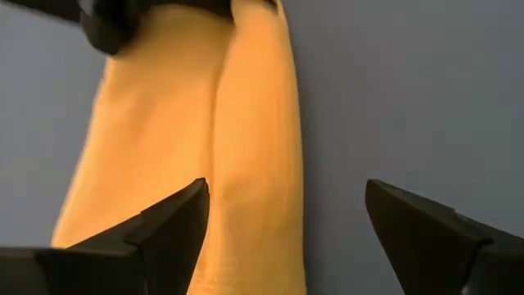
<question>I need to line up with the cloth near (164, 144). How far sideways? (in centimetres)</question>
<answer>left by 7.7 centimetres</answer>
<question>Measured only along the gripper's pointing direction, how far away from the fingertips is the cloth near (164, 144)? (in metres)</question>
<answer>0.071 metres</answer>
